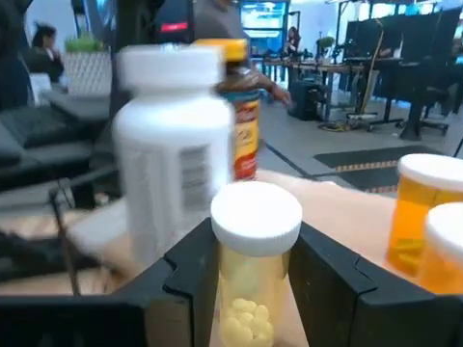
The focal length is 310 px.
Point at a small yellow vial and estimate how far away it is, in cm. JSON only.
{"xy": [257, 211], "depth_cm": 8.9}
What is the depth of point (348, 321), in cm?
6.2
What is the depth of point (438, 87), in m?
3.76
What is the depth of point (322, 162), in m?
3.19
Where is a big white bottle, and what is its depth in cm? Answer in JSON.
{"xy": [173, 128], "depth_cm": 15.1}
